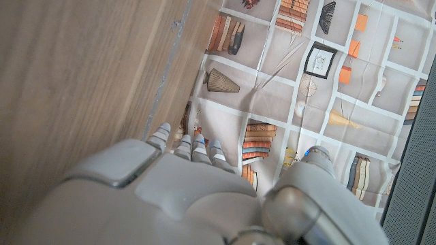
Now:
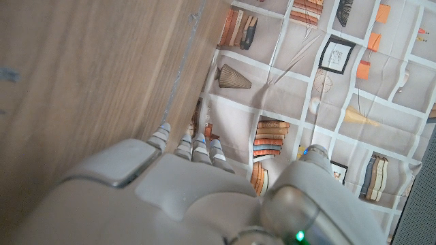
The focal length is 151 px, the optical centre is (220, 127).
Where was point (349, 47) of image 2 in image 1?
[332, 54]
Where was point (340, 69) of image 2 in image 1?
[323, 74]
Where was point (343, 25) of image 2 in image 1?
[326, 32]
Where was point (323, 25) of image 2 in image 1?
[307, 32]
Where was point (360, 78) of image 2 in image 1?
[342, 83]
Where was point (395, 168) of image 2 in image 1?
[376, 168]
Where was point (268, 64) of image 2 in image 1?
[255, 69]
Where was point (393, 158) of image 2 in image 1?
[374, 159]
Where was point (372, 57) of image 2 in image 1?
[353, 63]
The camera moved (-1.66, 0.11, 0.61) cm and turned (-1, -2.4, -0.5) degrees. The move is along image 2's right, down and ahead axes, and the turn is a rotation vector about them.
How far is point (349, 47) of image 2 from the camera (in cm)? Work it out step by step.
In image 1: (332, 54)
Lens distortion: small, but non-square pixels can throw off triangulation
Estimated depth: about 54.3 cm
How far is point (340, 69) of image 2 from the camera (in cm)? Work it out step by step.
In image 1: (323, 74)
Lens distortion: small
With the camera's turn undone = (323, 74) rotated by (1, 2.4, 0.5) degrees = (334, 70)
Parallax in x = 334 - 340 = -6 px, too small to triangulate
Estimated depth: about 54.8 cm
